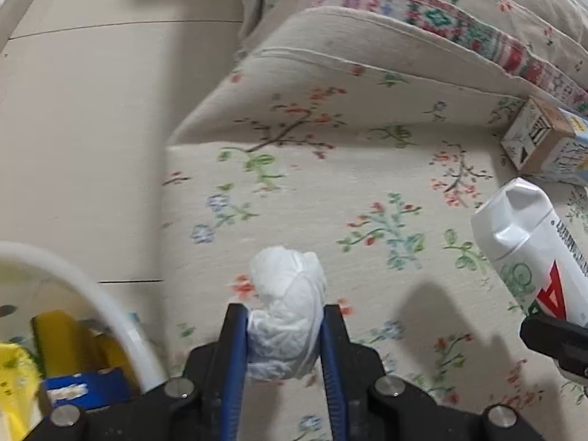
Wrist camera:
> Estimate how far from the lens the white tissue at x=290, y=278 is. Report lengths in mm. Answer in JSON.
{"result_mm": 116}
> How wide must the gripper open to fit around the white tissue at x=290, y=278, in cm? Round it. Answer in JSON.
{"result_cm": 2}
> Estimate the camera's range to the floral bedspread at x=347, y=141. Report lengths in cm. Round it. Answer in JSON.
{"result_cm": 22}
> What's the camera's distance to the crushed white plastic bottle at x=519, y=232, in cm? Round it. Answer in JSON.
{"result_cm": 13}
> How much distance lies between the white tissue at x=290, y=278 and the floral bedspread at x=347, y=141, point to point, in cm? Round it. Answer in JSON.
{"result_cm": 12}
